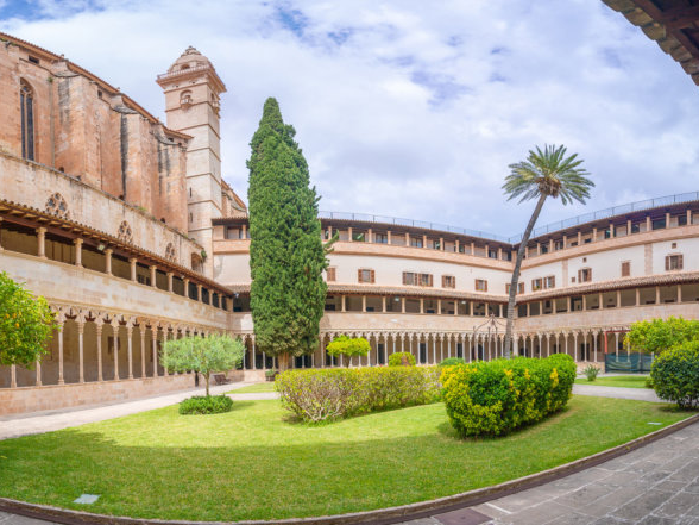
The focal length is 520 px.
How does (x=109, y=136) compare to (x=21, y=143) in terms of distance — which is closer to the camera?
(x=21, y=143)

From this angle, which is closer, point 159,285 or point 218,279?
point 159,285

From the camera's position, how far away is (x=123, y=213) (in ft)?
98.7

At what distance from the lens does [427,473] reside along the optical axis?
351 inches

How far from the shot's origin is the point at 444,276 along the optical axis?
49.1 meters

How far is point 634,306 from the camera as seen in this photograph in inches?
1611

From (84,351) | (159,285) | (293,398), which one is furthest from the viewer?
(159,285)

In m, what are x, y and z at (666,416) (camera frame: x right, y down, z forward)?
(7.96, 3.88, 13.80)

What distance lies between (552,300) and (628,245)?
25.1ft

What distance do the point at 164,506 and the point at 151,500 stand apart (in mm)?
370

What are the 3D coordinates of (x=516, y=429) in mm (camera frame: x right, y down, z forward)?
(3869, 3894, 12466)

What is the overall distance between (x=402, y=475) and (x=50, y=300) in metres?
15.3

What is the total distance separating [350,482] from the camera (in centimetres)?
835

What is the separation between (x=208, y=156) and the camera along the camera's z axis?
4114cm

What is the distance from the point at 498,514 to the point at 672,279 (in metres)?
37.7

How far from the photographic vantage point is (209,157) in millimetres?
41305

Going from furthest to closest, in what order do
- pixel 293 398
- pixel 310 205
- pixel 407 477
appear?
pixel 310 205, pixel 293 398, pixel 407 477

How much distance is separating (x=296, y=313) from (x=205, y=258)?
447 inches

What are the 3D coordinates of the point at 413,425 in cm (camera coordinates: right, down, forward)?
(158, 414, 1333)

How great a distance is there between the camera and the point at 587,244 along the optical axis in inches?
1912

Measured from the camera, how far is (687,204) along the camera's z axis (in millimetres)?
43080

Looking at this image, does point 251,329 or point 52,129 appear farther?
point 251,329

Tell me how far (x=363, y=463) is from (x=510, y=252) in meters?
48.9
